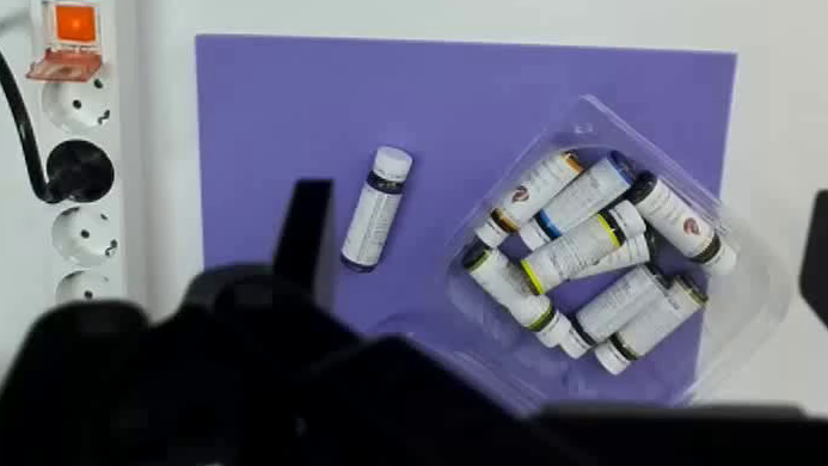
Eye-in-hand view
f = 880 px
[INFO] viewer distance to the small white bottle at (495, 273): 54 centimeters
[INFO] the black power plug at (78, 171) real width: 4 centimeters
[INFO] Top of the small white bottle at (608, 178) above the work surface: 3 centimeters
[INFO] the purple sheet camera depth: 54 centimeters
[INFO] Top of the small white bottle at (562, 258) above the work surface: 5 centimeters
